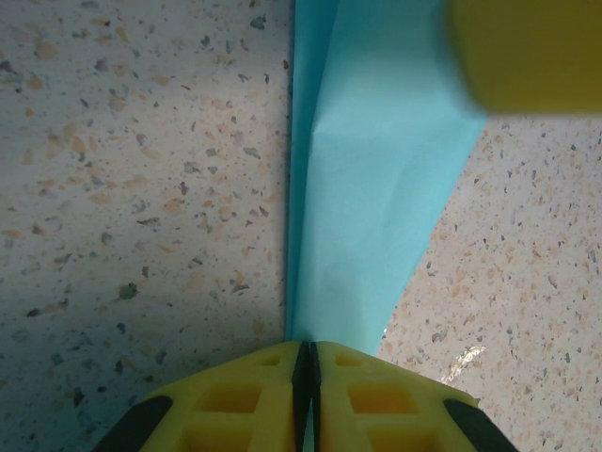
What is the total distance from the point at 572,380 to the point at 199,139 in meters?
0.16

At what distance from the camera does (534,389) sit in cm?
12.9

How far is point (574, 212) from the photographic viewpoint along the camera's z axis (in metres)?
0.14

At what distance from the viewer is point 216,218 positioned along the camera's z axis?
0.09 m

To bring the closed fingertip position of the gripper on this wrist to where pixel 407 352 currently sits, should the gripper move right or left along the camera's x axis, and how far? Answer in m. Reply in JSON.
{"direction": "right", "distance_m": 0.030}

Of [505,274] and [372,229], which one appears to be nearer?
[372,229]

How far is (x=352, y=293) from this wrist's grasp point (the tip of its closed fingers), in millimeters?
21

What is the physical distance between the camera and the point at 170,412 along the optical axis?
0.06 meters

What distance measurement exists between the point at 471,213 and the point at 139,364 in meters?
0.10

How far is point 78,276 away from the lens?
7.5 centimetres

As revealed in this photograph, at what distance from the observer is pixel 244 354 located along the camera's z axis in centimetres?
8.8

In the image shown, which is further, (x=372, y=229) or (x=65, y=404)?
(x=372, y=229)

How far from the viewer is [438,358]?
112 mm

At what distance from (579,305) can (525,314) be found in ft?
0.10

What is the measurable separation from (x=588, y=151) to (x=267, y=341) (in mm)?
146

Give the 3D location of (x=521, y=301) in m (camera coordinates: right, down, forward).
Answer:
(0.078, 0.027, 0.128)

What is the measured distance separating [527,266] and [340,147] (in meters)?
0.09

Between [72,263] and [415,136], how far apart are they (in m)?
0.09

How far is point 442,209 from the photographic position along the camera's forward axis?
0.372ft

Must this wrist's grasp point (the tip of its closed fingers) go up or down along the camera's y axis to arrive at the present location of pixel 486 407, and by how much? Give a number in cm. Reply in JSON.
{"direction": "down", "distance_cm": 2.6}

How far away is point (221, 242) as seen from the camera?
8.6 centimetres

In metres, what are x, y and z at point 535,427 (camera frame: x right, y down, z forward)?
(0.084, 0.072, 0.129)

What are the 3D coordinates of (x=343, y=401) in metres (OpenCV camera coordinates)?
(0.007, 0.030, 0.062)

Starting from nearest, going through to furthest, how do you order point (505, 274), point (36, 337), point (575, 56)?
1. point (575, 56)
2. point (36, 337)
3. point (505, 274)

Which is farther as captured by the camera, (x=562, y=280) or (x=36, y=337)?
(x=562, y=280)

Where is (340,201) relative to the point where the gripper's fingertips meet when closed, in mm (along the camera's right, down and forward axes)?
(9, -40, 0)

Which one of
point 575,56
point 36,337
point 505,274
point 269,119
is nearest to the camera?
point 575,56
